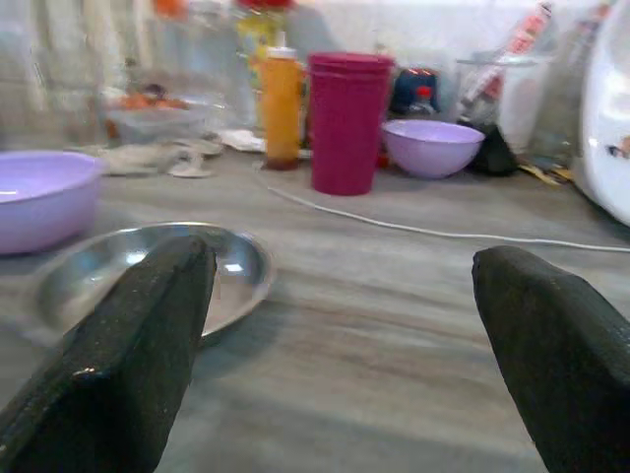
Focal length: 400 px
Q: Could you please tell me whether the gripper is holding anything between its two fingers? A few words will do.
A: No, nothing is held.
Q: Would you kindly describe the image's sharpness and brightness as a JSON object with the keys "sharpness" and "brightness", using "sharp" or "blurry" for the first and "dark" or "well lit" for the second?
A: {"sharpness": "blurry", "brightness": "well lit"}
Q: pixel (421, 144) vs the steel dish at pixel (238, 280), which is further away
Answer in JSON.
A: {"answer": "pixel (421, 144)"}
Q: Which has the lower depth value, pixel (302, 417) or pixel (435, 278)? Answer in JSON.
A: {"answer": "pixel (302, 417)"}
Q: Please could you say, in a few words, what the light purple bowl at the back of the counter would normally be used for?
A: Holding or serving food
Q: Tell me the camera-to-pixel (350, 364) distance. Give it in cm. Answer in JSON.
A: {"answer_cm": 23.8}
